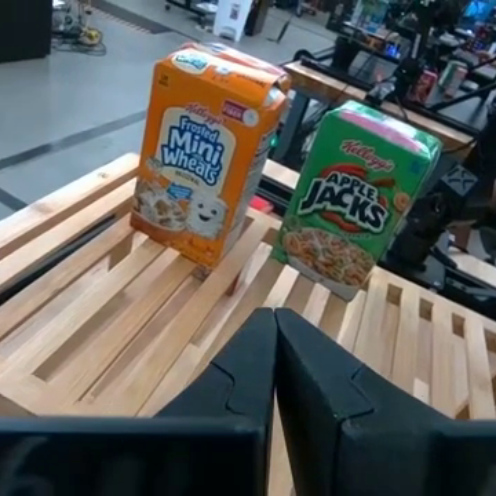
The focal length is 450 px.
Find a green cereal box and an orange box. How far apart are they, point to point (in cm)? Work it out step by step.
Green cereal box: pixel (369, 163), depth ≈ 28.1 cm
Orange box: pixel (217, 104), depth ≈ 25.9 cm
Gap in the image plane ≈ 10.0 cm
Depth gap = 28.1 - 25.9 = 2.2 cm
Total distance = √(gap in the image plane² + depth gap²) = √(10.0² + 2.2²) = 10.2 cm
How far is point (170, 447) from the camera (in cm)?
3.5
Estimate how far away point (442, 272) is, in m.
0.70
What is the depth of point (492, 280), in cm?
75.6
